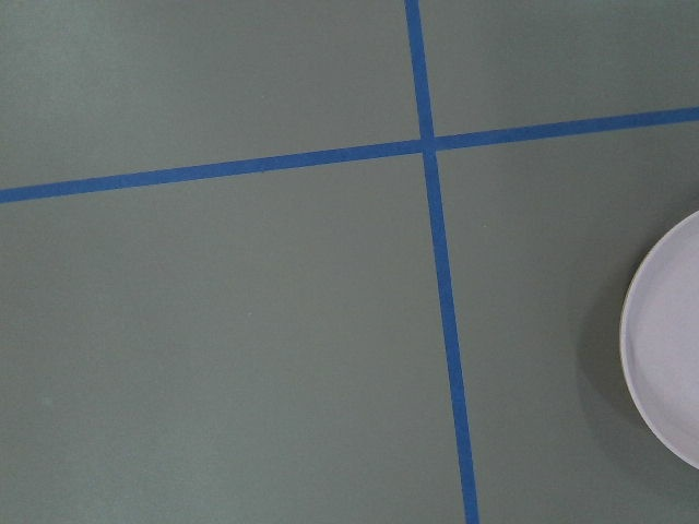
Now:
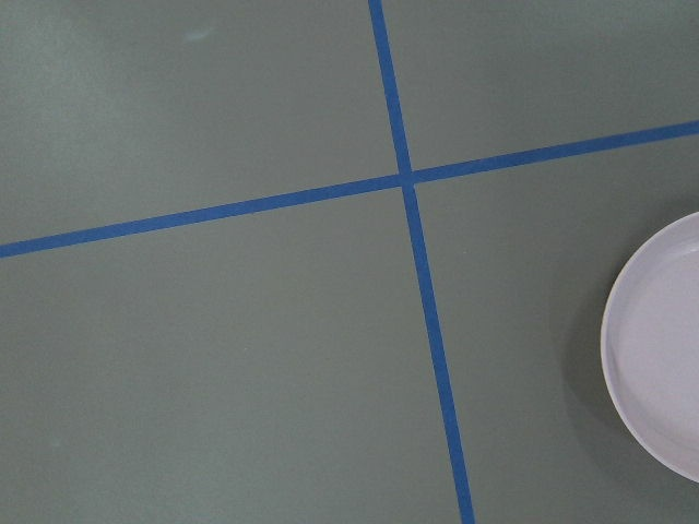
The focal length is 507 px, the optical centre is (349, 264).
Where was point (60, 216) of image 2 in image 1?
[59, 163]
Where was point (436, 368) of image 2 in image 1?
[446, 345]
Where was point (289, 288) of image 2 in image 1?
[298, 254]
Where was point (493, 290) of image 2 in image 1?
[511, 268]
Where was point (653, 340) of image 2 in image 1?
[674, 329]
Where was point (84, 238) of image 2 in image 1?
[84, 188]
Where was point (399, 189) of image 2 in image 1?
[419, 155]
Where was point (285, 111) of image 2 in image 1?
[304, 65]
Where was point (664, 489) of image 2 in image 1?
[672, 482]
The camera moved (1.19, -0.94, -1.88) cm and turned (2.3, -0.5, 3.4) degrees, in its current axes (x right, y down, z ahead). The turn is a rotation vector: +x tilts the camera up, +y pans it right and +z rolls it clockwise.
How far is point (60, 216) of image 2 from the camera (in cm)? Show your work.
In image 1: (59, 163)
Lens distortion: small
With the camera's turn undone = (59, 163) rotated by (-2.3, 0.5, -3.4) degrees = (62, 201)
Disparity in y = 201 - 216 = -15 px
Pixels from centre = 201 - 264 = -63 px
Depth = (focal length · move down - pixels from centre · move ahead) / disparity = (507 · (-0.94) - (-63) · (-1.88)) / (-15) = (-476.58 - 118.44) / (-15) = -595.02 / (-15) = 39.7 cm
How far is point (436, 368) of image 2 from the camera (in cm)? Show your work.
In image 1: (446, 345)
Lens distortion: small
With the camera's turn undone = (446, 345) rotated by (-2.3, 0.5, -3.4) degrees = (457, 360)
Disparity in x = 457 - 436 = 21 px
Pixels from centre = 457 - 349 = 108 px
Depth = (focal length · move right - pixels from centre · move ahead) / disparity = (507 · 1.19 - 108 · (-1.88)) / 21 = (603.33 - (-203.04)) / 21 = 806.37 / 21 = 38.4 cm
